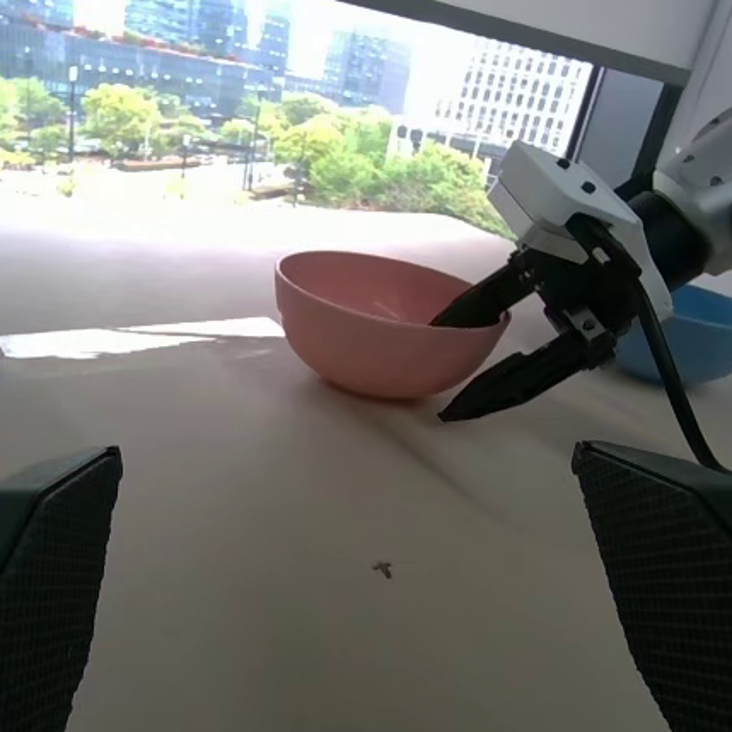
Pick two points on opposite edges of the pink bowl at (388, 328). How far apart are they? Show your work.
Physical size ≈ 10.5 cm
Edges: (278, 310), (494, 346)
Size in the image = √((494 - 278)² + (346 - 310)²) = 219 px
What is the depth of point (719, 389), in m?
0.48
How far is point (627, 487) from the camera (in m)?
0.09
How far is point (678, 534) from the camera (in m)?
0.08
